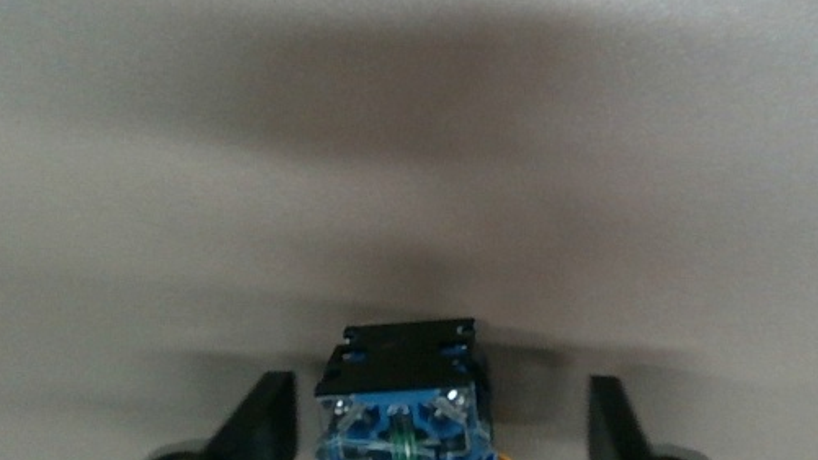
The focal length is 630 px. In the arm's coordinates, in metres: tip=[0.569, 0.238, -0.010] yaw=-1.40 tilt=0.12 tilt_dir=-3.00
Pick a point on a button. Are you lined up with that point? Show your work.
Button: pixel (405, 447)
Where the gripper would land: (447, 401)
Gap right in the picture ≈ -0.006 m
Gap up in the picture ≈ 0.011 m, ignoring height (the point only appears below the landing spot because of the viewpoint)
Picture right, in the arm's axes = (cos(yaw), sin(yaw)) = (cos(-1.40), sin(-1.40)) = (0.170, -0.985)
Picture up, in the arm's axes = (-sin(yaw), cos(yaw)) = (0.985, 0.170)
Move = gap right · picture right + gap up · picture up = -0.006 · (0.170, -0.985) + 0.011 · (0.985, 0.170) = (0.010, 0.008) m
Target = tip + move = (0.569, 0.238) + (0.010, 0.008) = (0.579, 0.246) m
Length of the move = √(0.010² + 0.008²) = 0.013 m
Lined up (within 0.02 m)? 0.013 < 0.02, so yes
